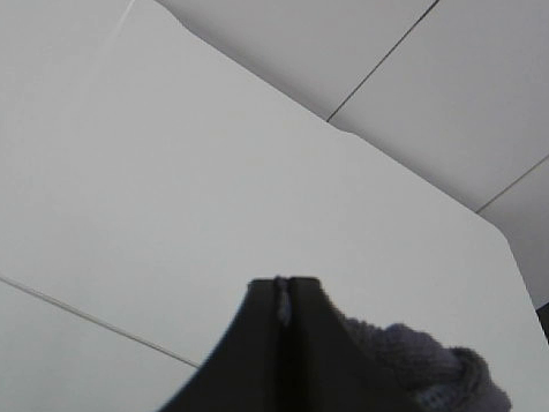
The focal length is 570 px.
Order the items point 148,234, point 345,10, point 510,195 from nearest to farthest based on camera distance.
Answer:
1. point 148,234
2. point 345,10
3. point 510,195

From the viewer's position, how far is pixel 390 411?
0.073 meters

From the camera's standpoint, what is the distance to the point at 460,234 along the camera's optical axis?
1.050m

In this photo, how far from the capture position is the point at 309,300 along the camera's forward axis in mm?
105

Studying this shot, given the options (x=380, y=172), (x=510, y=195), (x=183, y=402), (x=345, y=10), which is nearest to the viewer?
(x=183, y=402)

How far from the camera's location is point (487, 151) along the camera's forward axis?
3.690ft

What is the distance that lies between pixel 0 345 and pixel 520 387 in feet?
2.280

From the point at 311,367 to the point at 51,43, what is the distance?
71.3 cm

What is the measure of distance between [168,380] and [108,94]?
1.210ft

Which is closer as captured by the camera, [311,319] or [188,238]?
[311,319]

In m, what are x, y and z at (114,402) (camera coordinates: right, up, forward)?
(-0.124, -0.152, 0.458)

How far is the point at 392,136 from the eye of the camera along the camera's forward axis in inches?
43.48

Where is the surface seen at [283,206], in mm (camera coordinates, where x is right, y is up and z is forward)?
(12, 0, 771)

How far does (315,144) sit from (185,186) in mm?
327

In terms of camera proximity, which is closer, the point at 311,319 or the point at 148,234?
the point at 311,319

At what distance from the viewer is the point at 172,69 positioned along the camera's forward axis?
826mm

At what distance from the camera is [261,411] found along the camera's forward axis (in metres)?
0.073

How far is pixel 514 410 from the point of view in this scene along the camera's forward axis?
2.573ft

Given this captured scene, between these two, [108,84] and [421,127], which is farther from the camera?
[421,127]

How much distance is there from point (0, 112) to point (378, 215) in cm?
56.7

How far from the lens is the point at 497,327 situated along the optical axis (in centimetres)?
90.6

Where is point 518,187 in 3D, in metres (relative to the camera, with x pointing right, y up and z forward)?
(0.508, 0.039, 1.188)

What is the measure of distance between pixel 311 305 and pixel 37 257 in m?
0.448
